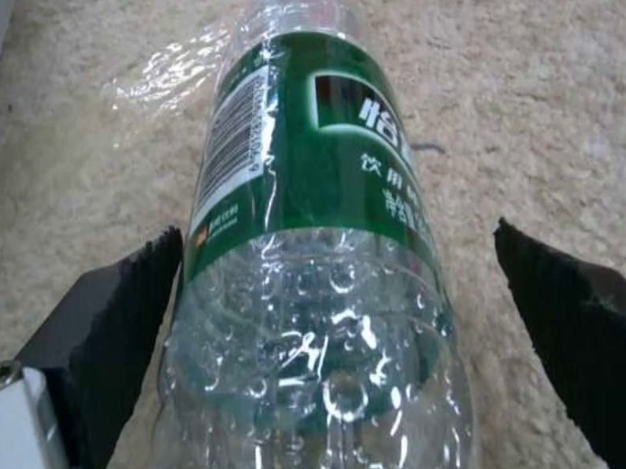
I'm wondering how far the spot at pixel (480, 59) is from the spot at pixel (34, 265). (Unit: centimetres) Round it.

21cm

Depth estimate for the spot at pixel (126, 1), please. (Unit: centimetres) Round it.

23cm

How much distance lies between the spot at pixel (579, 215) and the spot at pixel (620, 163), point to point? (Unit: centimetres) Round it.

3cm

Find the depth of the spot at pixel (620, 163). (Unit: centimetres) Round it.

16cm

